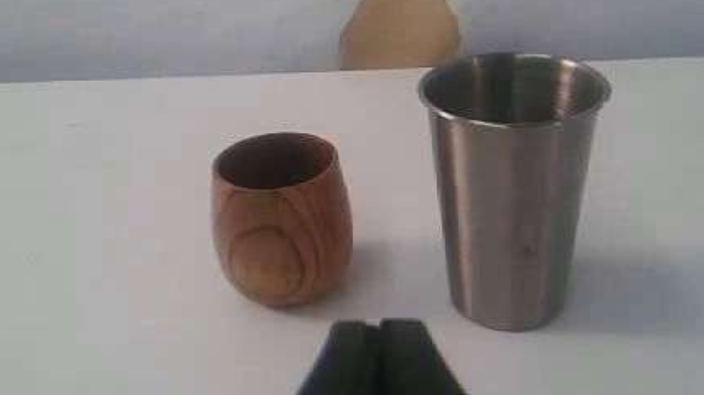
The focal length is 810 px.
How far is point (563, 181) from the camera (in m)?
0.357
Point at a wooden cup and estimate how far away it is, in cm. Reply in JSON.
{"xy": [279, 221], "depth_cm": 38.2}
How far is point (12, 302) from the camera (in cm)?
43.4
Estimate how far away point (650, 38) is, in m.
0.711
